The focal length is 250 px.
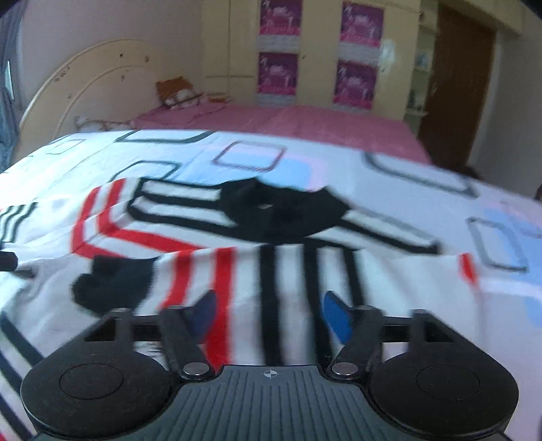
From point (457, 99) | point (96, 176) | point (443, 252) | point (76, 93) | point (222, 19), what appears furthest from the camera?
point (457, 99)

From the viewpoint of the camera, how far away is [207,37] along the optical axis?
6.166 feet

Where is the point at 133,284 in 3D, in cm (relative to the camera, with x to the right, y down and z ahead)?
(-11.8, 4.2, 19.0)

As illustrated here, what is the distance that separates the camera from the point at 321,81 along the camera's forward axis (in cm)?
201.9

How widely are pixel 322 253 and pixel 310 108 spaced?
171.1cm

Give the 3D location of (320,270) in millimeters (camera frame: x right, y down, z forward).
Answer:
(42, 31, 211)

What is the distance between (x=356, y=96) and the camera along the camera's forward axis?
202.9 cm

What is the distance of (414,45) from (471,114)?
125.0 centimetres

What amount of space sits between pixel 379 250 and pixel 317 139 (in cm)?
100.6

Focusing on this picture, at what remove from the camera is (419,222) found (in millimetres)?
285

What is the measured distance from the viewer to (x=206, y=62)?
205.9cm

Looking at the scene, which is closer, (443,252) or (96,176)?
(443,252)

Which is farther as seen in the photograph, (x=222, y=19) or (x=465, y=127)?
(x=465, y=127)

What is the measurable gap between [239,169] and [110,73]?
1449mm

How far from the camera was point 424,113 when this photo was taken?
7.018 ft

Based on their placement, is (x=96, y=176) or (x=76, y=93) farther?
(x=76, y=93)

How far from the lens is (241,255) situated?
217 millimetres

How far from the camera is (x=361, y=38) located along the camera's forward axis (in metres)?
1.647

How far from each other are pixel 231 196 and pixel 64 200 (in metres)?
0.282

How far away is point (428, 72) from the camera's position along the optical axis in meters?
1.919

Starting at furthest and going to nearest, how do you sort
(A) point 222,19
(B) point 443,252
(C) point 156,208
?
(A) point 222,19 > (C) point 156,208 > (B) point 443,252

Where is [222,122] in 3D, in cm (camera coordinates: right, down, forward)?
(-31.3, -71.1, 147.5)

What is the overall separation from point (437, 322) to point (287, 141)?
1.480 feet
